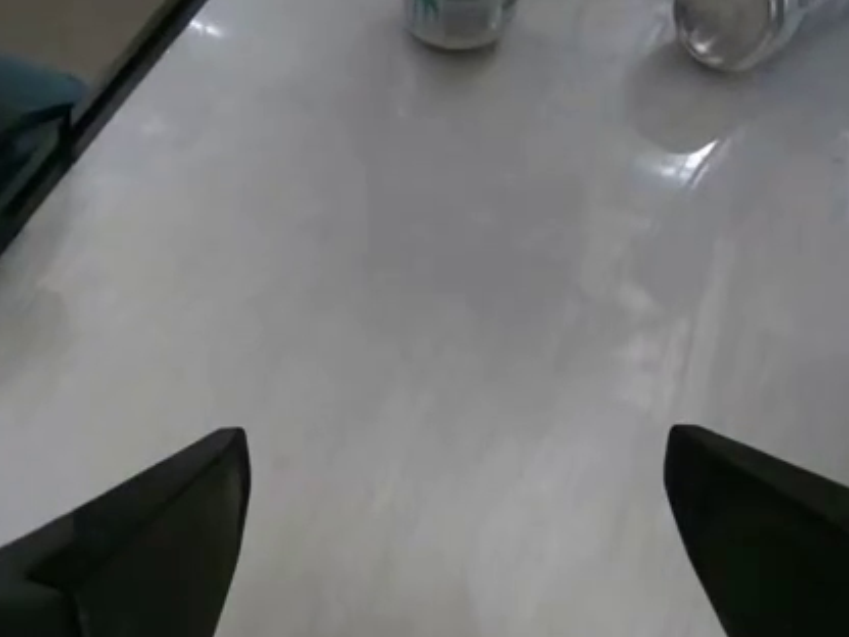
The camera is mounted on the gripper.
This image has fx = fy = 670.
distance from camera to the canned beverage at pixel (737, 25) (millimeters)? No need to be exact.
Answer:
Around 295 millimetres
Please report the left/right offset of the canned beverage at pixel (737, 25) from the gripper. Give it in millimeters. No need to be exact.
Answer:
143 millimetres to the right
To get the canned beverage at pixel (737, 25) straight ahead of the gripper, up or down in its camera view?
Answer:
Up
